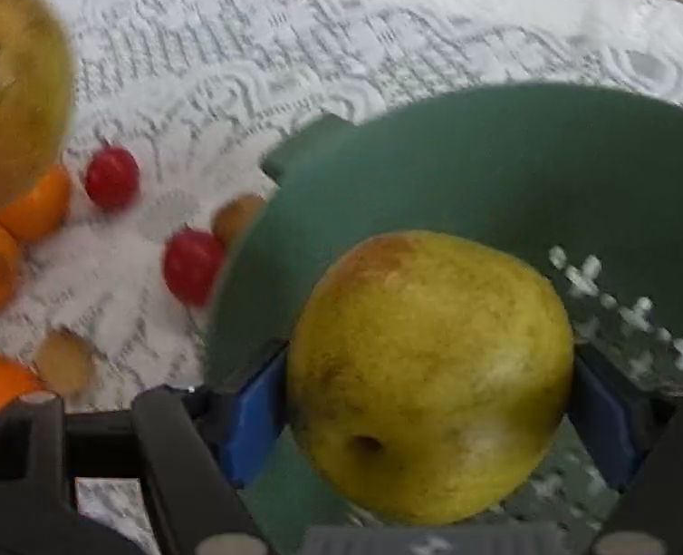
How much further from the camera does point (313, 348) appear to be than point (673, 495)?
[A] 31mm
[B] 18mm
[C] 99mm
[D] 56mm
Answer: [D]
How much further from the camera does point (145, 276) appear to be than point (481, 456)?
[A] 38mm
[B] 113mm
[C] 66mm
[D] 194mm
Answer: [D]
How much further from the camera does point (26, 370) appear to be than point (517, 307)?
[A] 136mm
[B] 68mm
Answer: [A]
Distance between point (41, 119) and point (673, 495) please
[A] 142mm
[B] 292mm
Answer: [A]
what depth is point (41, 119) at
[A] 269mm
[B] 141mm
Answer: [B]
